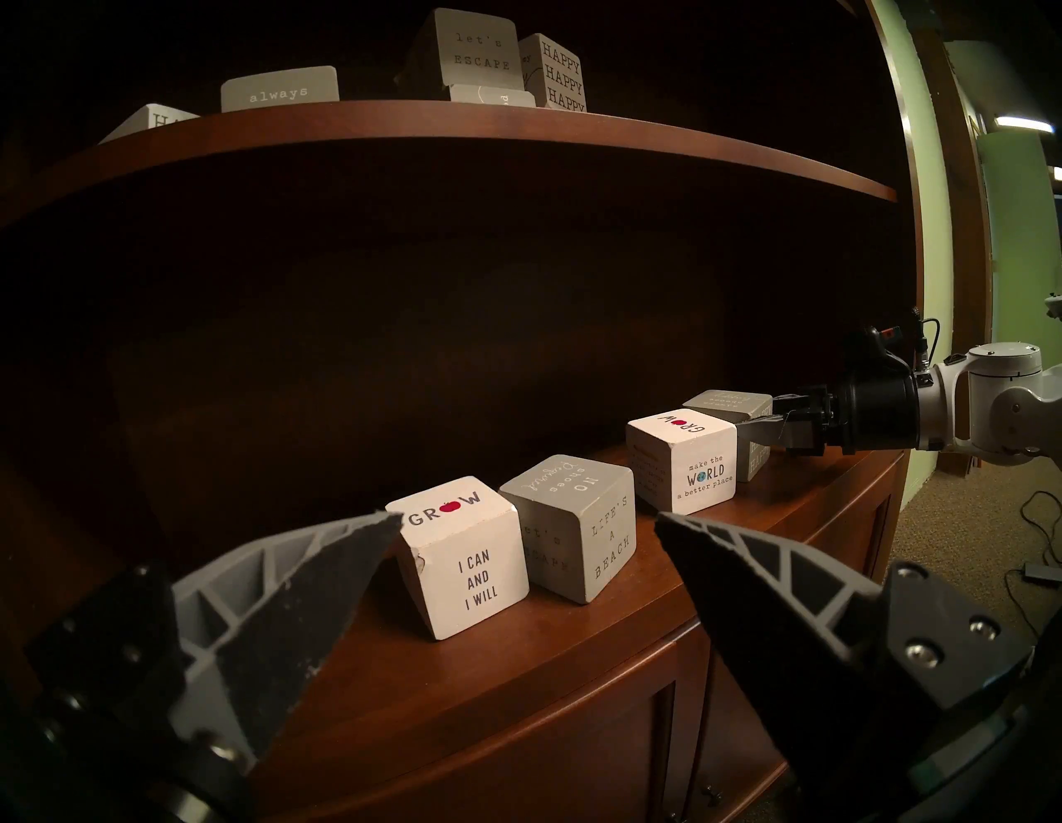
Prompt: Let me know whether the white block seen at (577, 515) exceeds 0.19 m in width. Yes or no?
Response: no

